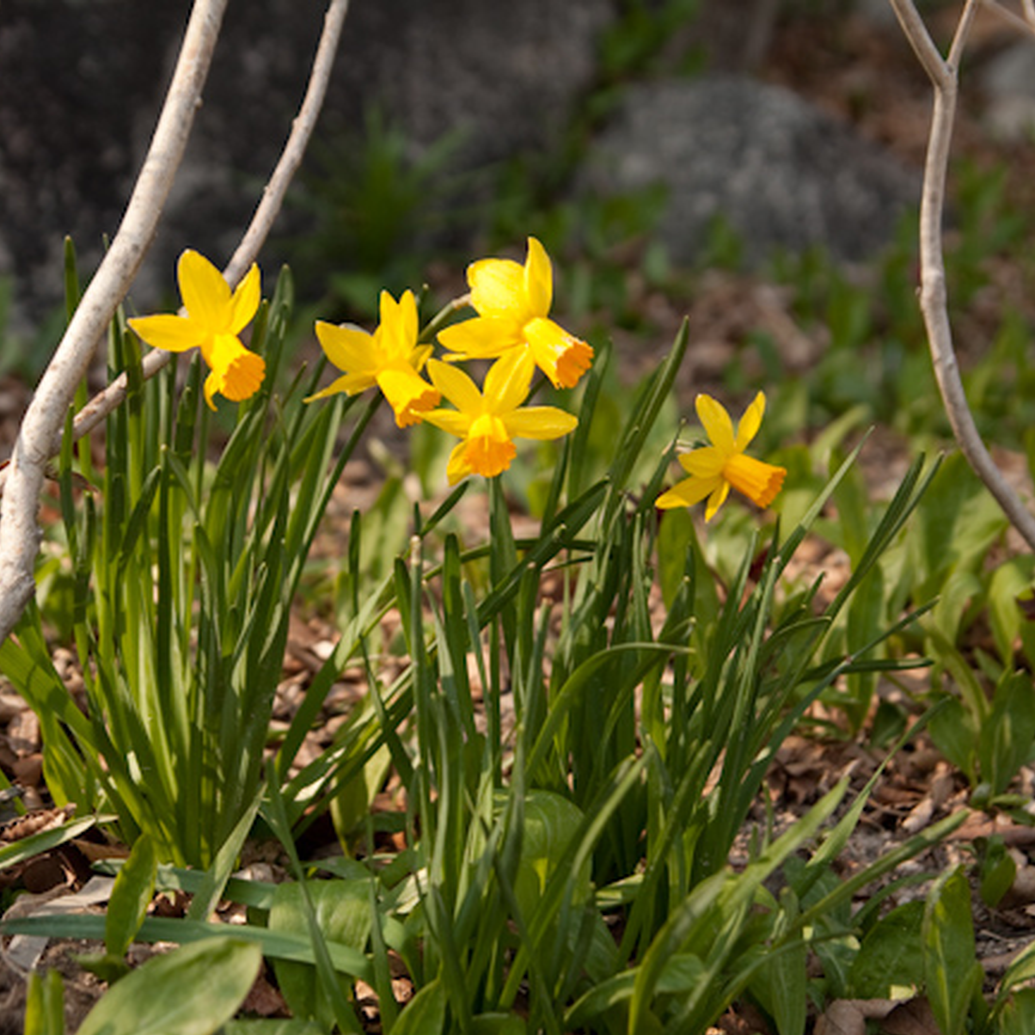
How long is the gray rock at pixel (751, 168) in actual size in metres?
Answer:
0.34
Report the depth value at the broad green leaf at pixel (197, 935). I need it in metres.
Answer:
0.66
